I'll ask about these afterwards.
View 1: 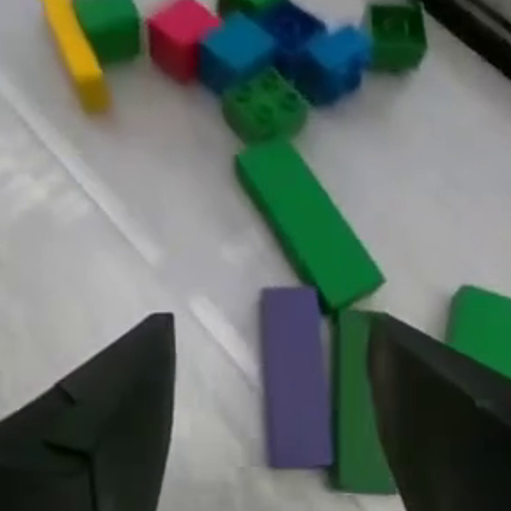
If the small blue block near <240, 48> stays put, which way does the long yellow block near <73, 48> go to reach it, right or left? Right.
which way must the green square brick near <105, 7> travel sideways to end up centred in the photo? Right.
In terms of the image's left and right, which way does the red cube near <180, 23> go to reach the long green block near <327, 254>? Right.
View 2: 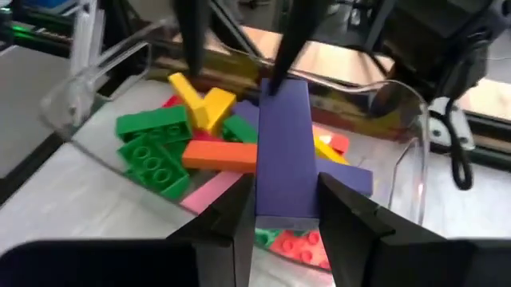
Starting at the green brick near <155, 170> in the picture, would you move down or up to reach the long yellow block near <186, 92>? Up.
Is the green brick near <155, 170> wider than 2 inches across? Nope.
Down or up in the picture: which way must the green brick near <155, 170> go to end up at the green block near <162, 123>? Up.
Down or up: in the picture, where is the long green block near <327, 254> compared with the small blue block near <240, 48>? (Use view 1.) Down.
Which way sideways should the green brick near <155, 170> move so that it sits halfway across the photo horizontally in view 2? Right.
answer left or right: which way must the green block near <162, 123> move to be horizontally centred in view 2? Right.
